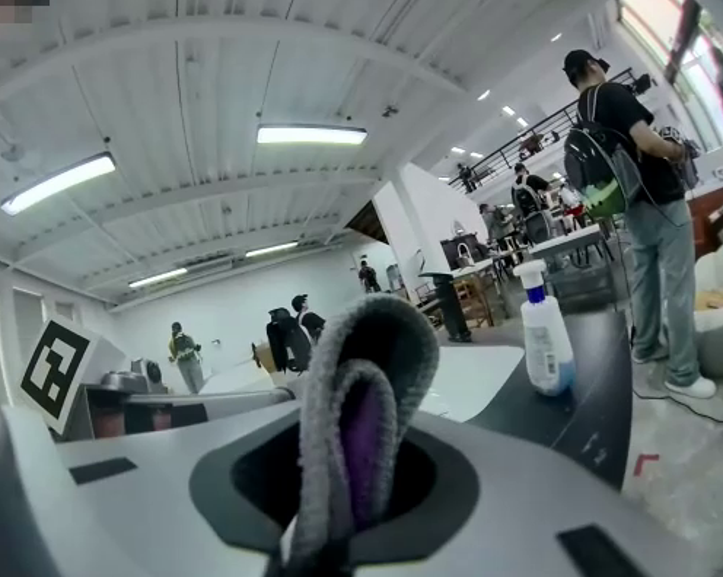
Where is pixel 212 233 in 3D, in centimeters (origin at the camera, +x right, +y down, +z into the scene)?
(-272.6, -102.9, 346.1)

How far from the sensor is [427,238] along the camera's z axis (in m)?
3.265

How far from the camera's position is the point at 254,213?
350.4cm

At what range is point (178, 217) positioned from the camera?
2.563 meters

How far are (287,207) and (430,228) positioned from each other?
256.2cm

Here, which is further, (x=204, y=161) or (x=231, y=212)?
(x=231, y=212)

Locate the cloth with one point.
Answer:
[360,354]

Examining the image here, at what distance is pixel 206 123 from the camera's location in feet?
4.819

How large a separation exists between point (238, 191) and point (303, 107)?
1343 millimetres

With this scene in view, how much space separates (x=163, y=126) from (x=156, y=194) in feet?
3.450

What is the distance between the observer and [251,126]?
178.3 centimetres

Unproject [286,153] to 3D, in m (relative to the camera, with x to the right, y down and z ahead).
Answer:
(-0.922, -1.724, 2.446)

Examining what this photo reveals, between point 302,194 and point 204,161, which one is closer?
point 204,161

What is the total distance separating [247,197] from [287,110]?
5.277 ft

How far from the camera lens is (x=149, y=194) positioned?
1830mm

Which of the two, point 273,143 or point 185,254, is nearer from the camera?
point 273,143

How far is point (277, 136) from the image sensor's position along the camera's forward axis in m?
1.733

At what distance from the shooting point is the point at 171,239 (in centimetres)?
295.0
